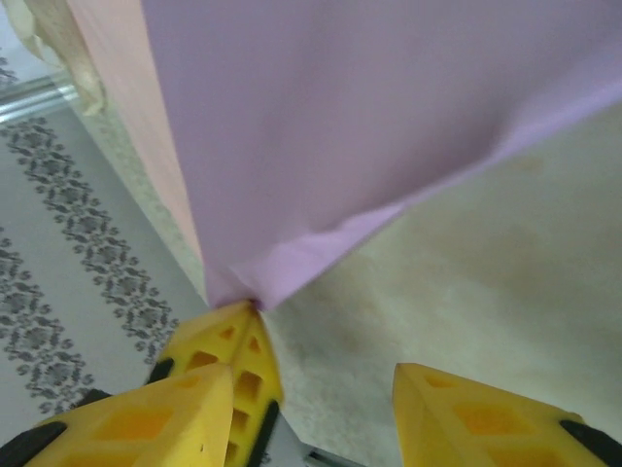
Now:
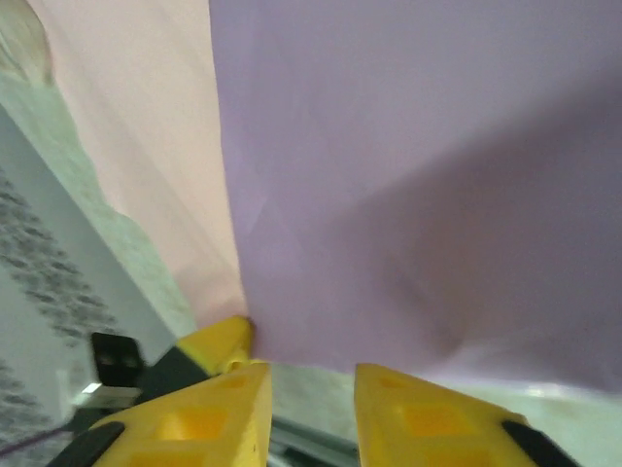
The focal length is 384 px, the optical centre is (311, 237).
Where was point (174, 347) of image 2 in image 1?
moved
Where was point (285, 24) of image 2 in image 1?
out of view
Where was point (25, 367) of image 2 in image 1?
hidden
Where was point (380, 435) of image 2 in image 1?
on the gripper
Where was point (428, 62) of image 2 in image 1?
out of view
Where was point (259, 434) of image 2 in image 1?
on the gripper
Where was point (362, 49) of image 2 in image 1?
out of view
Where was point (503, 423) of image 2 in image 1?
on the gripper
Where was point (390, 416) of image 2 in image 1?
on the gripper
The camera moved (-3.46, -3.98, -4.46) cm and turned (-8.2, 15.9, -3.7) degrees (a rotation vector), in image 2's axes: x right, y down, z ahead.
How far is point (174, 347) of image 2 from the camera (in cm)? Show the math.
Same point in image 1: it moved, so can't triangulate
Depth by eye ~ 20.9 cm
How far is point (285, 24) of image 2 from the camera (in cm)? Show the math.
Same point in image 1: out of view, so can't triangulate
Depth by eye ~ 12.5 cm
